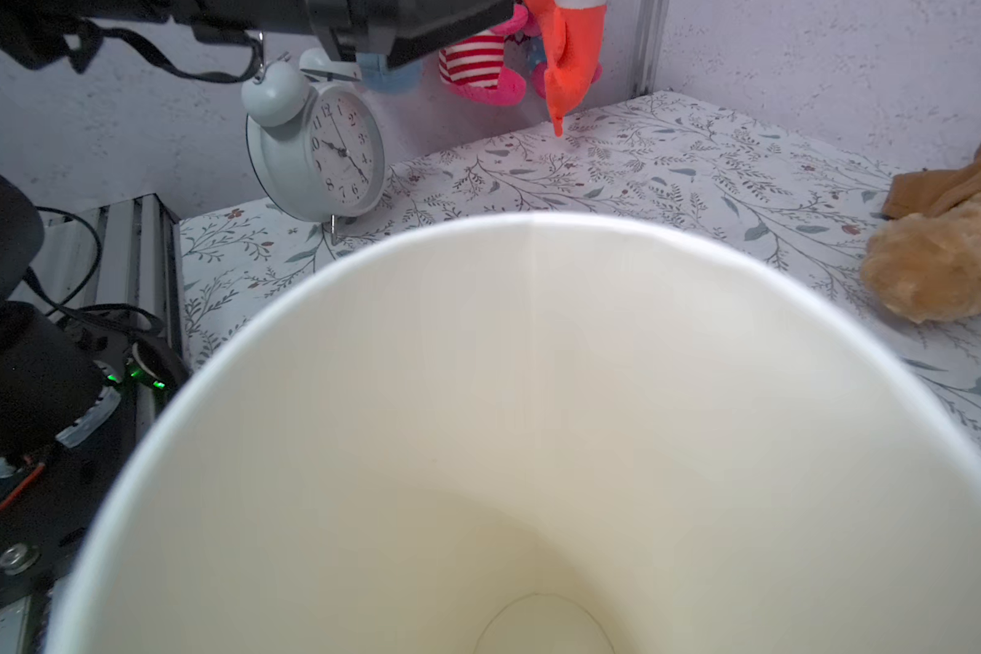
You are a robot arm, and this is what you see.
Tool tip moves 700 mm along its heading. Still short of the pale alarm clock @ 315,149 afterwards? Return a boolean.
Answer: False
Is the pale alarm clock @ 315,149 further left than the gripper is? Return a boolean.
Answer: True
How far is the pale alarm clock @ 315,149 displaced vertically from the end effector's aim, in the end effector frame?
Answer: 65 mm up.
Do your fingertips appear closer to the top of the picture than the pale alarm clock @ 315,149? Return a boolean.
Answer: False.
